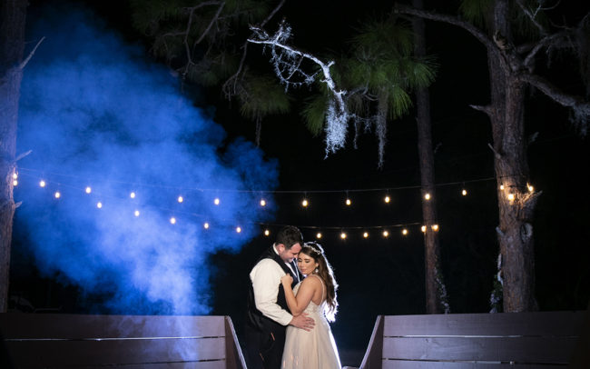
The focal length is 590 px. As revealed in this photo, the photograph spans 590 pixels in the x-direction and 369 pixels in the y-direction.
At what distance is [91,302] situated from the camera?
1497cm

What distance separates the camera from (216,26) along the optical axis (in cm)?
804

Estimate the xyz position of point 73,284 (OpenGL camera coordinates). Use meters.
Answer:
(-5.68, -2.57, -15.08)

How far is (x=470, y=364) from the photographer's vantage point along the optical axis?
4285mm

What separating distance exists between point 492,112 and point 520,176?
0.95 metres

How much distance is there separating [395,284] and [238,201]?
23.6ft

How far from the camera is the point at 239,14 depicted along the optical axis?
7.85 meters

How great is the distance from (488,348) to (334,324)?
1541cm

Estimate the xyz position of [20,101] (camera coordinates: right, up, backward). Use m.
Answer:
(-4.66, 1.41, -10.02)

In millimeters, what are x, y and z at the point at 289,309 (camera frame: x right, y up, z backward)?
(-46, -972, -4590)

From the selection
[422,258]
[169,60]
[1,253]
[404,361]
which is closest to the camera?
[404,361]

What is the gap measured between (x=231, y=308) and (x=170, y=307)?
21.6 feet

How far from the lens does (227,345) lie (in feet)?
15.4

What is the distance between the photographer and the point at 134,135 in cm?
1019

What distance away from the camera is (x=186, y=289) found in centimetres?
1571

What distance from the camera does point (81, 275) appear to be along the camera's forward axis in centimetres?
1499

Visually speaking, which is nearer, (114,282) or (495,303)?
(495,303)

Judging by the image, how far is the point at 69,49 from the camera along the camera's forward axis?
9383 mm

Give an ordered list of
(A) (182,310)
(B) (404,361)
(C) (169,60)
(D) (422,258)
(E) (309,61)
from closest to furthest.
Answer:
(B) (404,361)
(C) (169,60)
(E) (309,61)
(A) (182,310)
(D) (422,258)

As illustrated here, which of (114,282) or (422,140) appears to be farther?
(114,282)

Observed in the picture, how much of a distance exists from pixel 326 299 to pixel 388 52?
3.64 m

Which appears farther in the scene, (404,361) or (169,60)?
(169,60)

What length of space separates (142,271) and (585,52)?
1038cm
